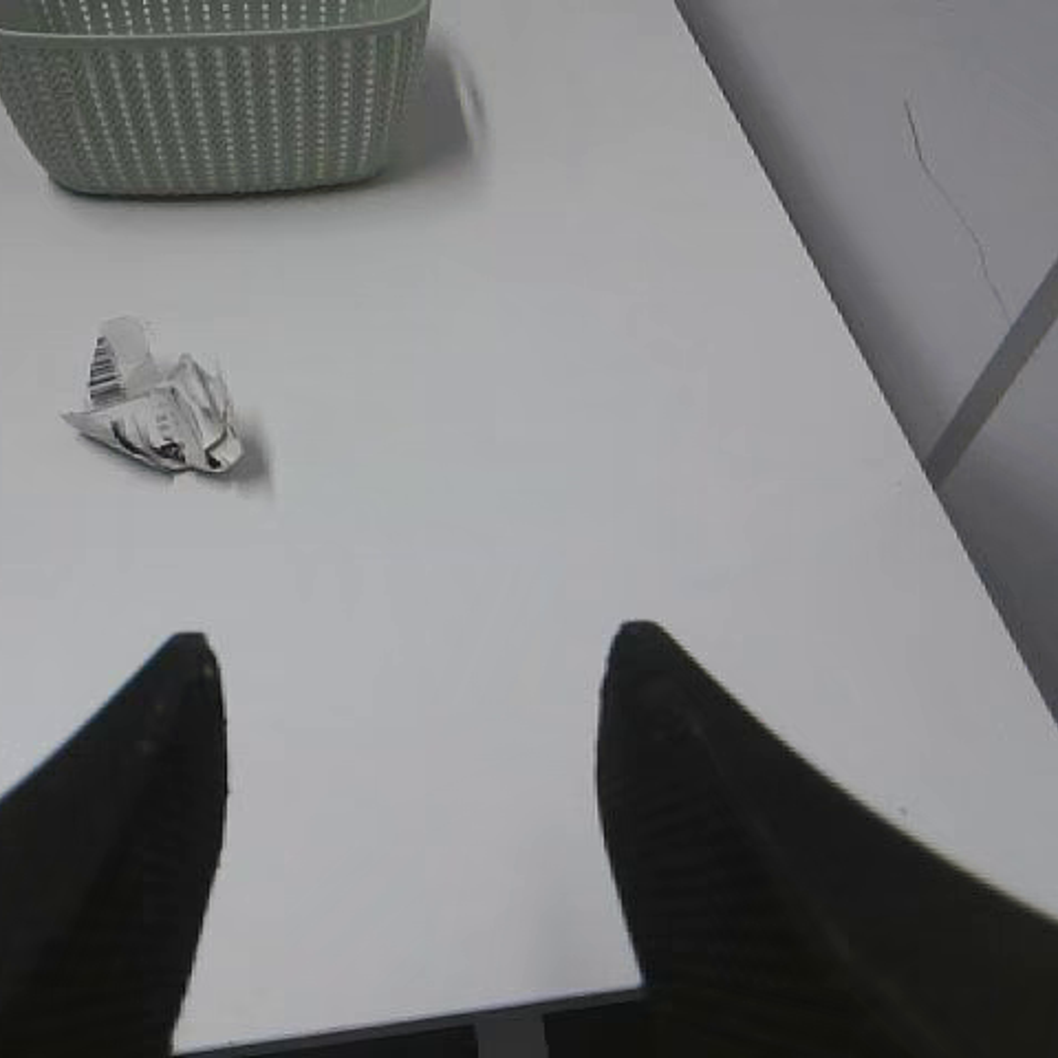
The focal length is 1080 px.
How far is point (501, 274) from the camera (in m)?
0.51
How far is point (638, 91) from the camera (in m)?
0.60
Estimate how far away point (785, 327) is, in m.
0.49
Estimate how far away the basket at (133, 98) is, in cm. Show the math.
True size ≈ 18.1 cm
Opposite edges: (3, 98), (408, 98)
Size in the image = 408 - 3 = 405 px
Distance = focal length * true size / size in the image = 1080 * 18.1 / 405 = 48.3 cm
